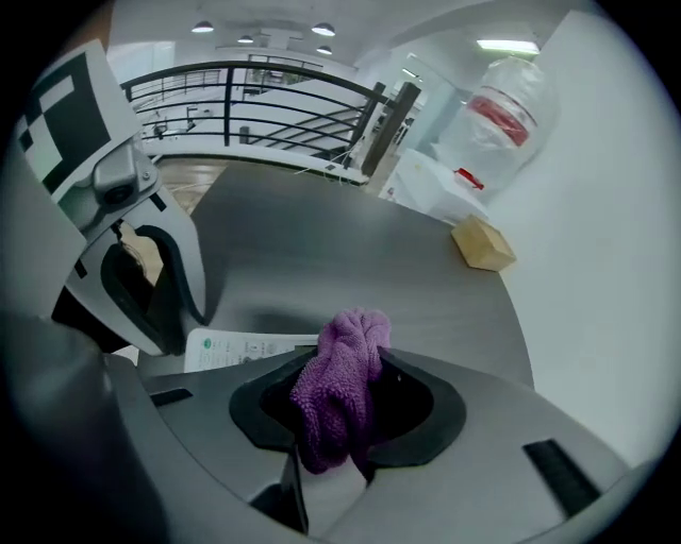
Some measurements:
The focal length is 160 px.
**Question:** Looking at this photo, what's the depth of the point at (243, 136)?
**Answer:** 1.476 metres

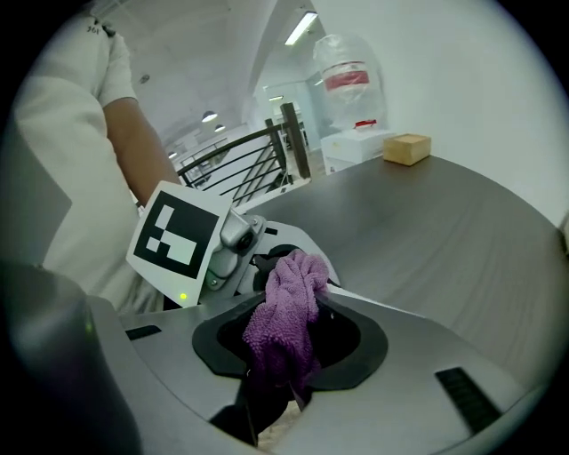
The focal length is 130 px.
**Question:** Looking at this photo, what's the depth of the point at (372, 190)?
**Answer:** 0.307 metres

